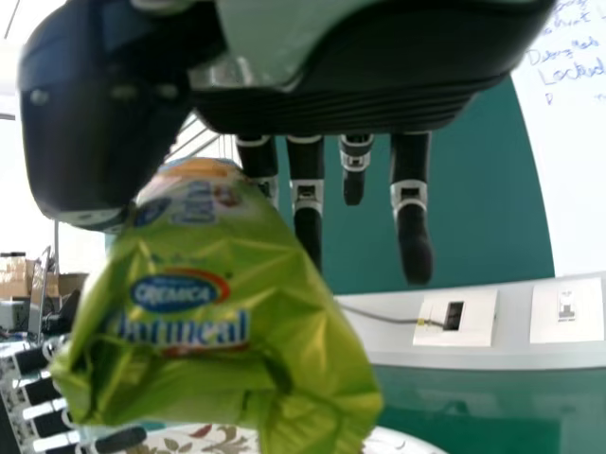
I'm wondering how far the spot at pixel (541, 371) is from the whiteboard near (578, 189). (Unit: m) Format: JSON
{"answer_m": 0.247}

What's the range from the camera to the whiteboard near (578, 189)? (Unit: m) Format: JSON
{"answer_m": 0.415}

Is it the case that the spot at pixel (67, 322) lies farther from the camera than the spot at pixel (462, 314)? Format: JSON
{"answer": true}

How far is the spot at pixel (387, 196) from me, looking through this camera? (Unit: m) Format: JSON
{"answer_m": 0.620}

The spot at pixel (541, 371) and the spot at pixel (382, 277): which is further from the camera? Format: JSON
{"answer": "spot at pixel (382, 277)"}

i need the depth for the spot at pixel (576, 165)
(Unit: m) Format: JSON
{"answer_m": 0.417}

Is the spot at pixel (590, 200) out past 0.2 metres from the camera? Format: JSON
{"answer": true}

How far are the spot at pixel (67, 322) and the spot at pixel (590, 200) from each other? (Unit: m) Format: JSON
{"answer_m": 1.496}

